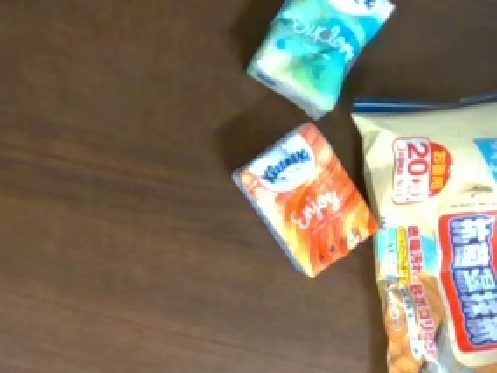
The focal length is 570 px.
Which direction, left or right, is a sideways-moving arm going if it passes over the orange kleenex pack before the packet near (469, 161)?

right

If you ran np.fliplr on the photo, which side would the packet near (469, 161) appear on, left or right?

left

